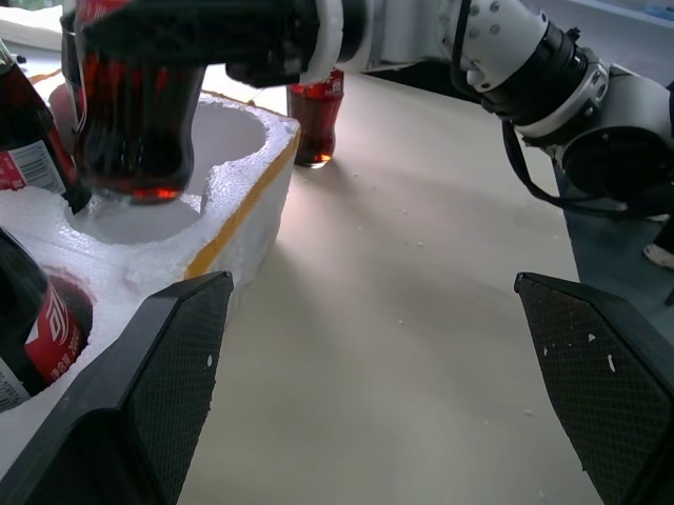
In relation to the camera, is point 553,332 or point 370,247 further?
point 370,247

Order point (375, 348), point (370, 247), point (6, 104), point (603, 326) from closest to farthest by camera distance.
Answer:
point (603, 326), point (6, 104), point (375, 348), point (370, 247)

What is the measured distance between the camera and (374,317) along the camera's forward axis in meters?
0.294

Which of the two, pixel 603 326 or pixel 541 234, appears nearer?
pixel 603 326

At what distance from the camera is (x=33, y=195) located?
0.667 feet

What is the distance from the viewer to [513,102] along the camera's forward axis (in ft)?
0.897

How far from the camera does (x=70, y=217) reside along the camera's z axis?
0.654 feet

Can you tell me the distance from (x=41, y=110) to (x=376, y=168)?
310 millimetres

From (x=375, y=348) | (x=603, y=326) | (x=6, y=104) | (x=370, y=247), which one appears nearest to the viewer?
(x=603, y=326)

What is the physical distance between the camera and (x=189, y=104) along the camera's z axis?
0.187m

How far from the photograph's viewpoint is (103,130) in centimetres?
17.9

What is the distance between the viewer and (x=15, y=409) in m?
0.123

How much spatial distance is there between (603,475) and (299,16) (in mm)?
182

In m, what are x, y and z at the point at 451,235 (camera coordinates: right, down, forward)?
(0.105, -0.018, 0.383)

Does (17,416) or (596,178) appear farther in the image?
(596,178)

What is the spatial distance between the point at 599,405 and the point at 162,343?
73 millimetres

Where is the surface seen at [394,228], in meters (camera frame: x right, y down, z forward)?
(0.051, -0.024, 0.376)

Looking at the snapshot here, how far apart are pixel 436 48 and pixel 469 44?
2.1 cm

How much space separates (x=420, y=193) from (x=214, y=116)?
0.224m

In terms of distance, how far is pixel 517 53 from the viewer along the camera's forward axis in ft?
0.817

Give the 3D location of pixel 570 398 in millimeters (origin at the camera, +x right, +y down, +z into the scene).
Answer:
(44, 27, 78)

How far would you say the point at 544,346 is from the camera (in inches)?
3.49

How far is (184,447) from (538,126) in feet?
0.962
